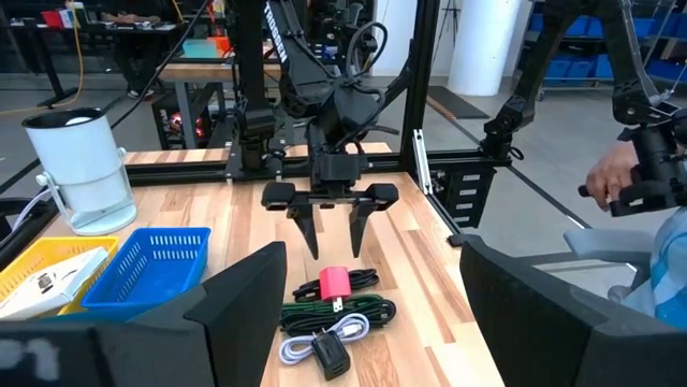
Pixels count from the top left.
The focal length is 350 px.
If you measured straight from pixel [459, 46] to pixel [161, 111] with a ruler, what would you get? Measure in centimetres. Roughly 379.8 cm.
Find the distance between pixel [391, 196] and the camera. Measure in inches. Roughly 19.4 in.
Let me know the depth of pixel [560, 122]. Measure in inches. Roughly 164.3 in.
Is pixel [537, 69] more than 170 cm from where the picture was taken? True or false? False.
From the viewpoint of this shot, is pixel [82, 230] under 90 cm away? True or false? True.
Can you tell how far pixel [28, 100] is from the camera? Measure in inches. Roughly 155.7 in.
